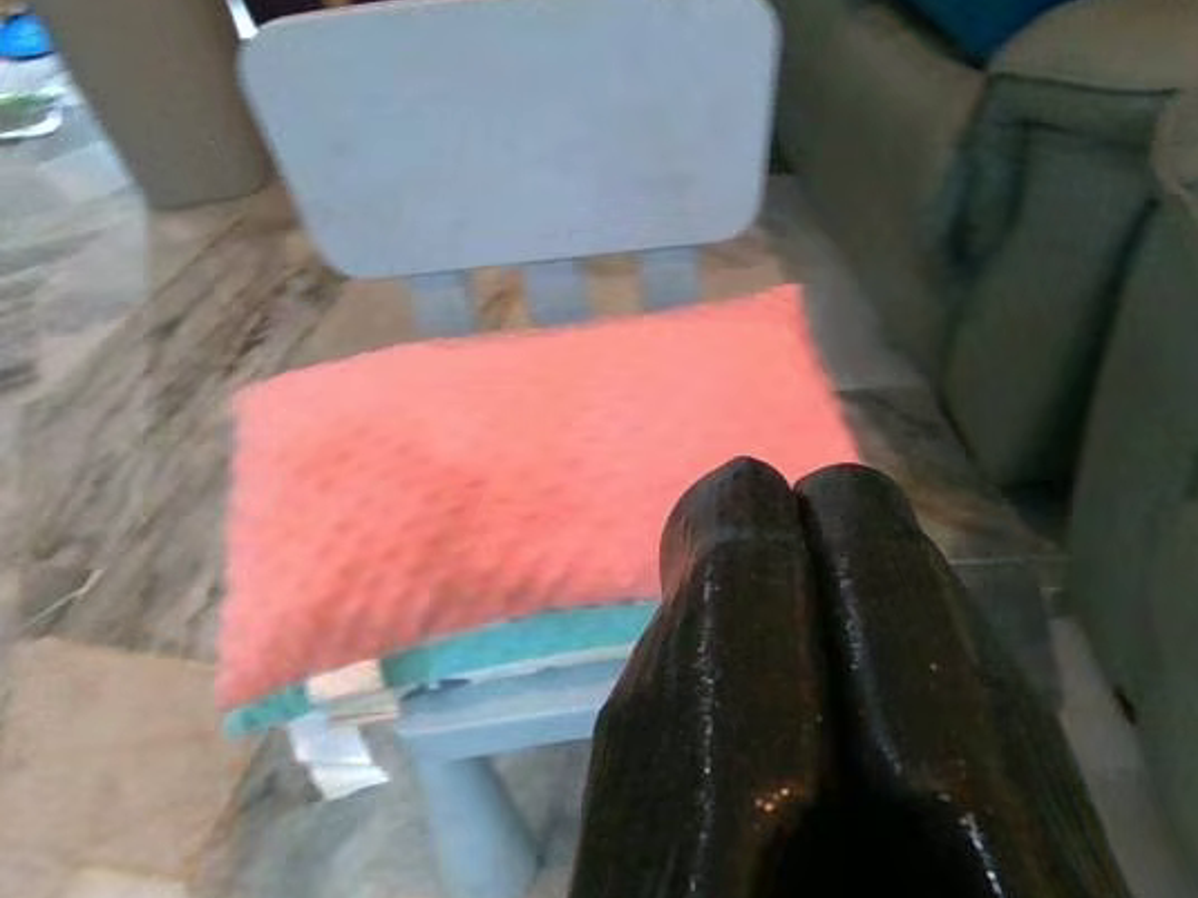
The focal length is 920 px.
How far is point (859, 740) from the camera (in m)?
0.062
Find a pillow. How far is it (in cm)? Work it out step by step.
Pixel: (506, 465)
Edges: (226, 549), (831, 390)
Size in pixels = sqrt((831 - 226)^2 + (549 - 390)^2) = 626 px
Actual size ≈ 41.0 cm
Depth = focal length * actual size / size in pixels = 920 * 41.0 / 626 = 60.3 cm
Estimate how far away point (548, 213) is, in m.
0.701
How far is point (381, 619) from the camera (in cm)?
55.3
